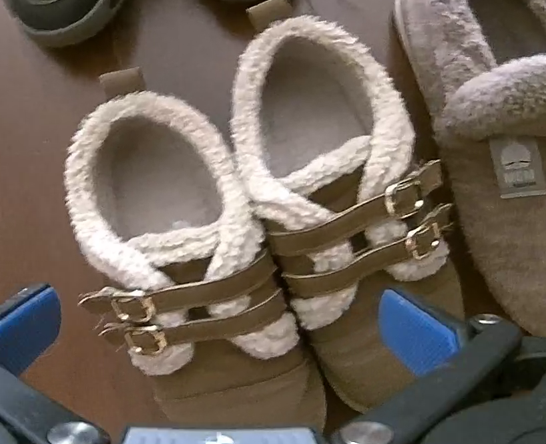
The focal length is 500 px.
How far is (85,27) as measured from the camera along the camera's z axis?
29.9cm

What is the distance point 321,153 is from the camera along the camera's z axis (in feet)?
0.822

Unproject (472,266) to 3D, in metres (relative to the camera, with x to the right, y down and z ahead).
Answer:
(0.129, 0.031, 0.300)

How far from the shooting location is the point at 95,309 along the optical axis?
0.247 m

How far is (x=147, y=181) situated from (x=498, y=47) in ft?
0.685

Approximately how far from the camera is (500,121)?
0.216 metres

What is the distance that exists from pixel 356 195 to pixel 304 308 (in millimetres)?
63

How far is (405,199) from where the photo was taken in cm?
23.5

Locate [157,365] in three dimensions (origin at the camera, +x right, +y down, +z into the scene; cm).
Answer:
(-6.1, 7.9, 25.5)

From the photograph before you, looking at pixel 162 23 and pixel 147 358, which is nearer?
pixel 147 358

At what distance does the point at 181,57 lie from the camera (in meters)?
0.334

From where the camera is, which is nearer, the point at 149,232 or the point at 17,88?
the point at 149,232

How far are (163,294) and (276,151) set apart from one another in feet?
0.302

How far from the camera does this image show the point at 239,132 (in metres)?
0.252

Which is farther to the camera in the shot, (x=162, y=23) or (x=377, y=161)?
(x=162, y=23)

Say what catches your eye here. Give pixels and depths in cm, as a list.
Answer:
- strap boots (249,224): 23.3 cm

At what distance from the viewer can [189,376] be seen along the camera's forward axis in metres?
0.259

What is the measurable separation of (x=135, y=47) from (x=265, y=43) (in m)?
0.135
